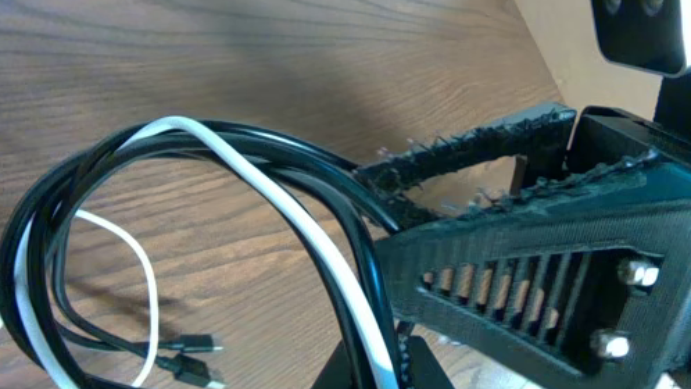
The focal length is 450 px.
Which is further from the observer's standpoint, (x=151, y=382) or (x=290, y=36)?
(x=290, y=36)

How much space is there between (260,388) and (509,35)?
70.8 cm

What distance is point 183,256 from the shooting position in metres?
0.33

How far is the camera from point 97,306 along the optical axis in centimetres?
28.5

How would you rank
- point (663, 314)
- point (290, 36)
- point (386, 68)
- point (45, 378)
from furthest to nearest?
1. point (386, 68)
2. point (290, 36)
3. point (45, 378)
4. point (663, 314)

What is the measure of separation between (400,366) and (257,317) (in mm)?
279

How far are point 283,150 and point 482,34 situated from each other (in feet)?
2.28

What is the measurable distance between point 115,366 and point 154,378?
0.02 metres

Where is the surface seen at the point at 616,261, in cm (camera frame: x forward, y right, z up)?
(9.8, 6.2, -1.5)

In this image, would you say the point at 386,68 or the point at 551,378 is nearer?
the point at 551,378

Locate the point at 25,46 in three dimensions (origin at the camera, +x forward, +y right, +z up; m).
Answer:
(0.314, -0.209, 0.097)

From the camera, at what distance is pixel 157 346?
11.50 inches

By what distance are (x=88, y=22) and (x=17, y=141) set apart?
4.21 inches

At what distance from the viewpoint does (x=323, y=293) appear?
0.38 metres

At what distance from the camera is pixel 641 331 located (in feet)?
0.31

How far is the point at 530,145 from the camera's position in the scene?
0.15 meters

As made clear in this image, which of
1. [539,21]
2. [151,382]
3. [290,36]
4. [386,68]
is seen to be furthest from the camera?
[539,21]

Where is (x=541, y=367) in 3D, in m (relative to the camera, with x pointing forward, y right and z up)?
(0.106, 0.048, -0.043)

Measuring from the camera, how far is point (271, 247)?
1.202ft

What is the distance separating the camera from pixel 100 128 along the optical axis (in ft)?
1.06

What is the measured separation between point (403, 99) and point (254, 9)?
19.1cm

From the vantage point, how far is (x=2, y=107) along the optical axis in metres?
0.29

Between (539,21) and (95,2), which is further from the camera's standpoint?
(539,21)
